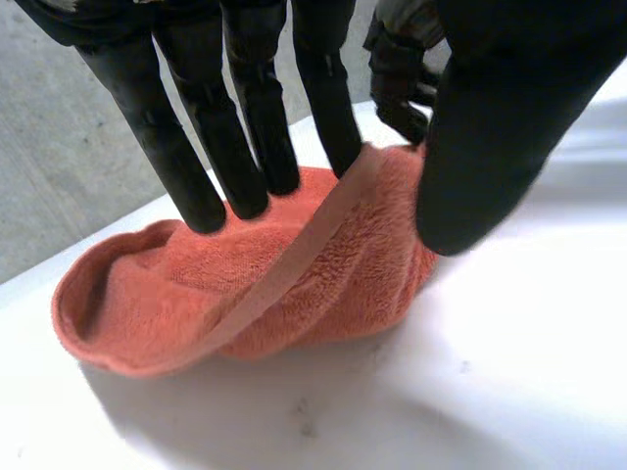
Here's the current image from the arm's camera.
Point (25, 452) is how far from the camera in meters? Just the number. 0.271
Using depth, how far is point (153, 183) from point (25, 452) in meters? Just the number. 0.588
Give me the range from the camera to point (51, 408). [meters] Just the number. 0.303
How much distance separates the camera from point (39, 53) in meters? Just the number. 0.635
